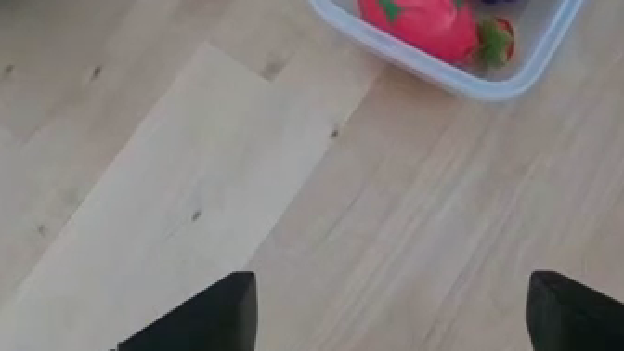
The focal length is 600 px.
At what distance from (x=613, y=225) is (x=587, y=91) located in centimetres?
7.3

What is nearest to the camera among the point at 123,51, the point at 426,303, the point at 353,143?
the point at 426,303

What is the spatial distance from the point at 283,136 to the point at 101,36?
12.0 centimetres

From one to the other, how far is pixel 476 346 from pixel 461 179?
86mm

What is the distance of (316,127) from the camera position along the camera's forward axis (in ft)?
1.068

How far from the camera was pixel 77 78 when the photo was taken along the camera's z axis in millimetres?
343

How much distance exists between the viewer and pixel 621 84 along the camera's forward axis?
0.317 metres

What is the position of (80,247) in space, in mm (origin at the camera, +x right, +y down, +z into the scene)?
(-121, 38, 321)

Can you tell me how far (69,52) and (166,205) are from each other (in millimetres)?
106

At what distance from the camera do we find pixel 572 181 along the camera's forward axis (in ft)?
1.008

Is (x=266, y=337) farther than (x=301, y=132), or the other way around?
(x=301, y=132)

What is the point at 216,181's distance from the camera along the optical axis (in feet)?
1.060

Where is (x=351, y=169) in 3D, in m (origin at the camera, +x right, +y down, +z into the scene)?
(0.022, -0.003, 0.319)

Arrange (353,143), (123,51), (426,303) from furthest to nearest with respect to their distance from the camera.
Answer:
1. (123,51)
2. (353,143)
3. (426,303)

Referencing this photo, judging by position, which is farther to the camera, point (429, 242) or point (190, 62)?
point (190, 62)

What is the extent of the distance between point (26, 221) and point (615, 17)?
0.339 metres

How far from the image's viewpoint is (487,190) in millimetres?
310

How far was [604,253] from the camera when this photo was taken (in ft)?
0.976

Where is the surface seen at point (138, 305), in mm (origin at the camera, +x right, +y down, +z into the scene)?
(-89, 67, 311)

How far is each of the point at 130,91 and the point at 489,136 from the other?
0.197 metres

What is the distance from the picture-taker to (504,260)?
30.1 cm

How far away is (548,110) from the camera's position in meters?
0.317
